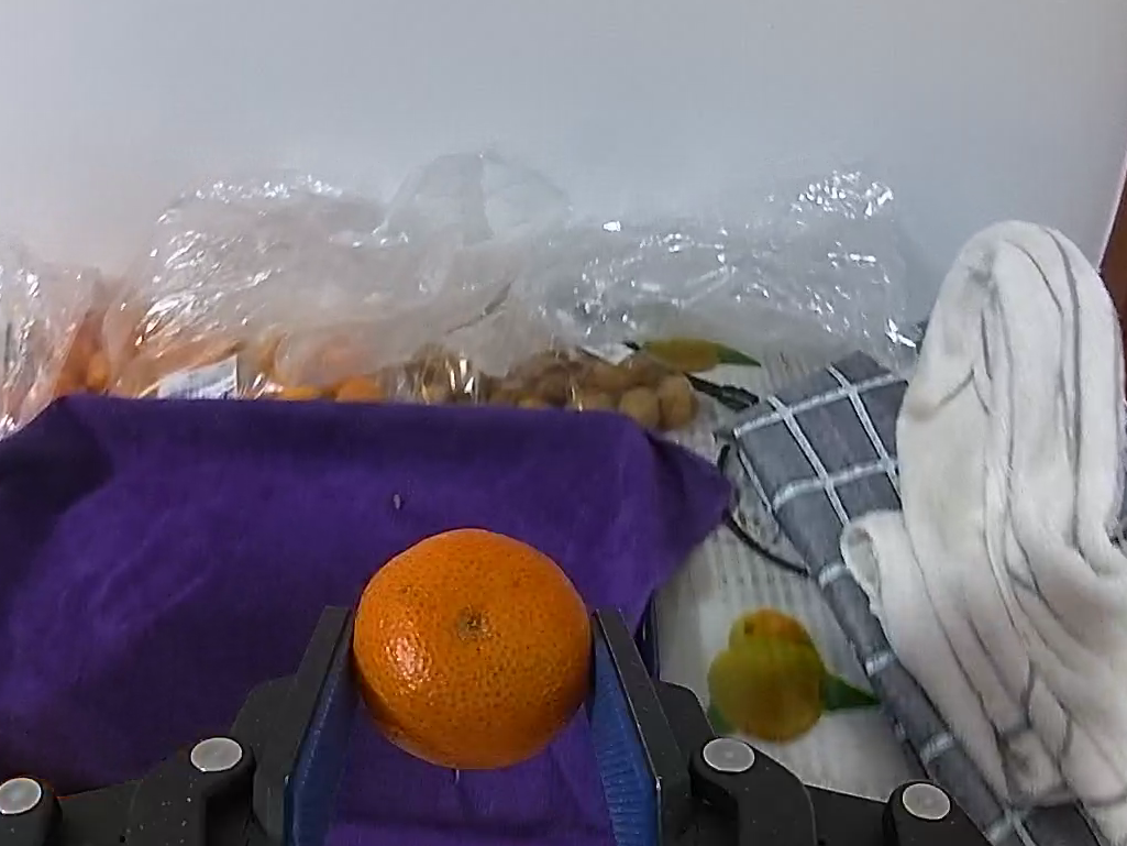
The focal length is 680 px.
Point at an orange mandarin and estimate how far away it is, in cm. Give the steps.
Location: (473, 660)
Endpoints: (352, 649), (590, 649)
Span in pixels = 590 - 352 = 238 px
Physical span ~ 3.8 cm
Depth = focal length * physical span / span in pixels = 680 * 3.8 / 238 = 10.9 cm
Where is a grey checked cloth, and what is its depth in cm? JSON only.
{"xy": [822, 454], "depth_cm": 28.2}
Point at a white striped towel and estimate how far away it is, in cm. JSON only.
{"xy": [1042, 520], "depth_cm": 17.9}
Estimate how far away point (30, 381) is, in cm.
36.1
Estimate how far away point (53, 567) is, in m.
0.303
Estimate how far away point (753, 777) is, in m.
0.070
